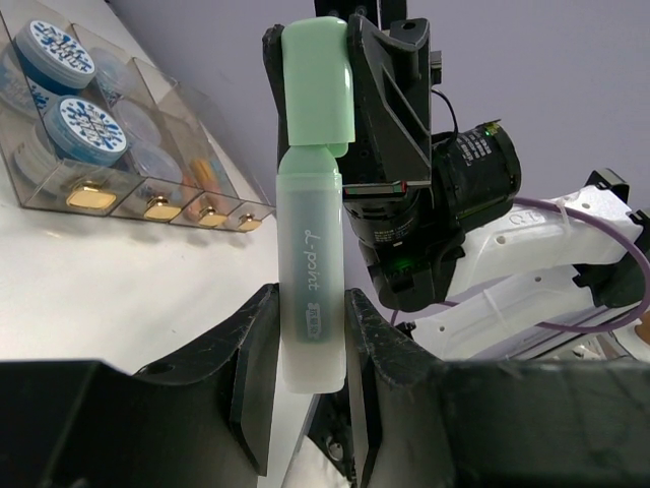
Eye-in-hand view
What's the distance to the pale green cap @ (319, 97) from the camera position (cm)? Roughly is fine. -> ~13 cm
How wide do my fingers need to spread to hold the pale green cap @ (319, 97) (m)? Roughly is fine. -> ~0.02 m
